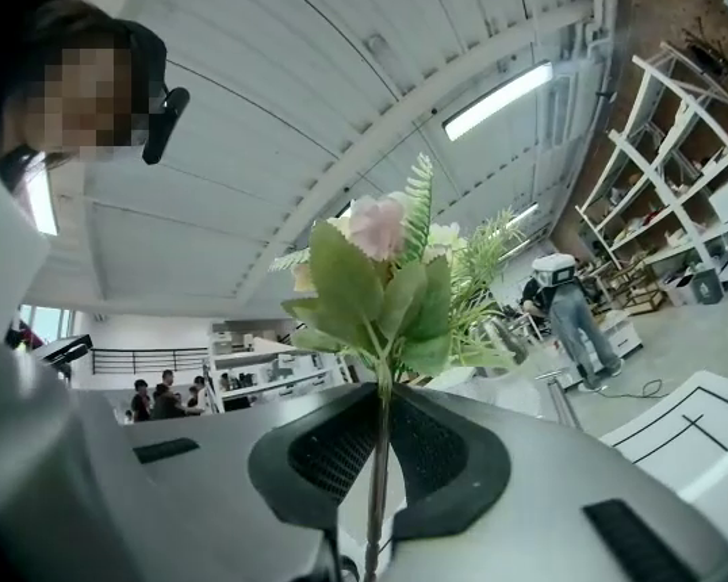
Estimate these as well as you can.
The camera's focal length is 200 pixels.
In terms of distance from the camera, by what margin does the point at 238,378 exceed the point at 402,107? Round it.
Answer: The point at 238,378 is farther by 1.1 m.
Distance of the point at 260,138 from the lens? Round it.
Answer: It's roughly 1.3 m from the lens.
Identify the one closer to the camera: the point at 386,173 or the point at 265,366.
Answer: Closer: the point at 386,173
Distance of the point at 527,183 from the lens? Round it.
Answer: Somewhere near 2.8 m.
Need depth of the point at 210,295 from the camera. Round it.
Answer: Around 2.8 m.
